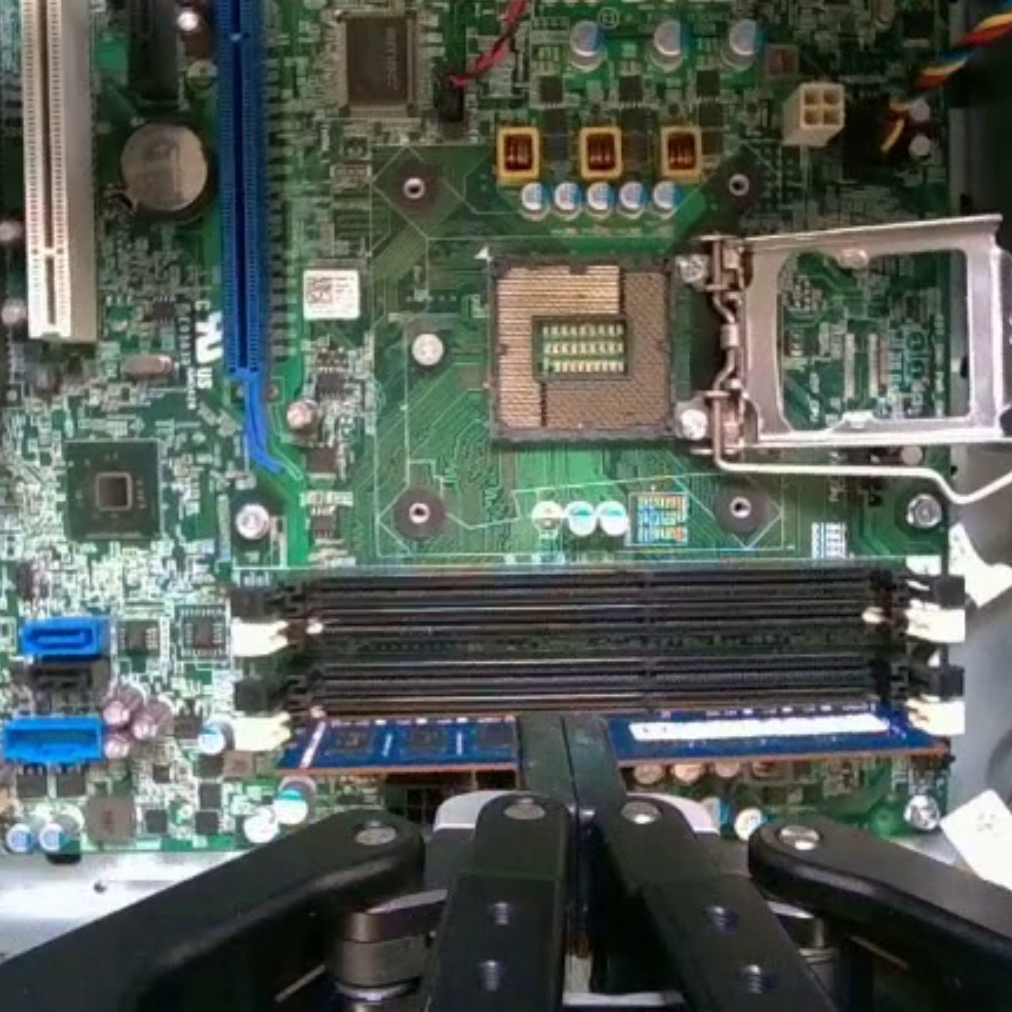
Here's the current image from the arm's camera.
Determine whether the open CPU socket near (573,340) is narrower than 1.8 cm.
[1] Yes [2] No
[2] No
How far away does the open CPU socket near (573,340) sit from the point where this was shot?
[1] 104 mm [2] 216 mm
[2] 216 mm
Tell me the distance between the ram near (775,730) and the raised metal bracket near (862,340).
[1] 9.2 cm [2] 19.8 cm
[1] 9.2 cm
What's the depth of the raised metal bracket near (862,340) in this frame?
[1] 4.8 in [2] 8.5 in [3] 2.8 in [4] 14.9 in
[2] 8.5 in
